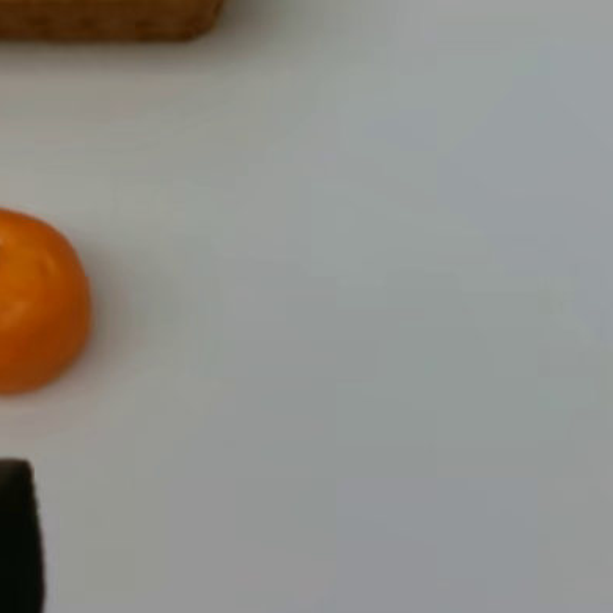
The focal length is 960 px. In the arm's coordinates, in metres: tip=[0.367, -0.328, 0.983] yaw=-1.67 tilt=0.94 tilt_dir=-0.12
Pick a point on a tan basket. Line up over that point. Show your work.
Tan basket: pixel (22, 13)
Going straight down, the gripper lands: below the image
Gap right in the image ≈ -0.134 m
Gap up in the image ≈ 0.295 m
Image right, in the arm's axes = (cos(yaw), sin(yaw)) = (cos(-1.67), sin(-1.67)) = (-0.099, -0.995)
Image up, in the arm's axes = (-sin(yaw), cos(yaw)) = (0.995, -0.099)
Move = gap right * image right + gap up * image up = -0.134 * (-0.099, -0.995) + 0.295 * (0.995, -0.099) = (0.307, 0.104) m
Goal = tip + move = (0.367, -0.328) + (0.307, 0.104) = (0.674, -0.224) m
Distance to move = sqrt(0.307^2 + 0.104^2) = 0.324 m
Lined up already (within 0.02 m)? 0.324 >= 0.02, so no
